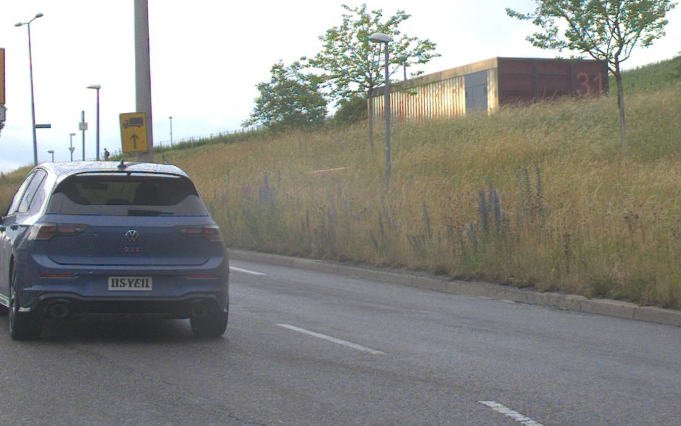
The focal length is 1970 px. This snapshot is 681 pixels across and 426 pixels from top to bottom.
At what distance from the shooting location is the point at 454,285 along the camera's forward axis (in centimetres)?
2394

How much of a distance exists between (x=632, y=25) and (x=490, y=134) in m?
11.1

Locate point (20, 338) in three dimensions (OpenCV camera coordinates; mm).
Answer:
(-2595, 1011, 16131)

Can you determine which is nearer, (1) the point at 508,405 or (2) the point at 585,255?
(1) the point at 508,405

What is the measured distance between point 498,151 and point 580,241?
1020 inches

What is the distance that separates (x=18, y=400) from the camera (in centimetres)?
1214

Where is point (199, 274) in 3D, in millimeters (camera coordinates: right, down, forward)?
(-1076, 461, 15075)

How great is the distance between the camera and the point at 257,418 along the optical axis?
11.4 m

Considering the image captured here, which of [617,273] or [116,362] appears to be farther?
[617,273]

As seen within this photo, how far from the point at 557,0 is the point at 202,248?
28.8m

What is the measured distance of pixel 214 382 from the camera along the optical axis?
1283 centimetres

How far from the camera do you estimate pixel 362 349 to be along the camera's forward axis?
15.3m

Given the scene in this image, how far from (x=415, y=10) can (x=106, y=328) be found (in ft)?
134

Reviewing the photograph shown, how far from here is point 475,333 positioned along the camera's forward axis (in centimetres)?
1718

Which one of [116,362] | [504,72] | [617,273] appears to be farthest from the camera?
[504,72]

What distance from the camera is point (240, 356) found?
1487 centimetres

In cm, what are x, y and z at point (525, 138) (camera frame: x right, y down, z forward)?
(459, -183, 4880)

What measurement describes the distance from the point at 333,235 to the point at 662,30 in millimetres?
16233

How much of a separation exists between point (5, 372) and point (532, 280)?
984cm

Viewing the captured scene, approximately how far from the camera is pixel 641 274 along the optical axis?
2070 cm

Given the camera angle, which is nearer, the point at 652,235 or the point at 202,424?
the point at 202,424

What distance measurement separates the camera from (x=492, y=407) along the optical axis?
1172cm

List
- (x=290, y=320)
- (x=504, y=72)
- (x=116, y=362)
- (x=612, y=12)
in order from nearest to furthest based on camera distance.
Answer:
(x=116, y=362) < (x=290, y=320) < (x=612, y=12) < (x=504, y=72)
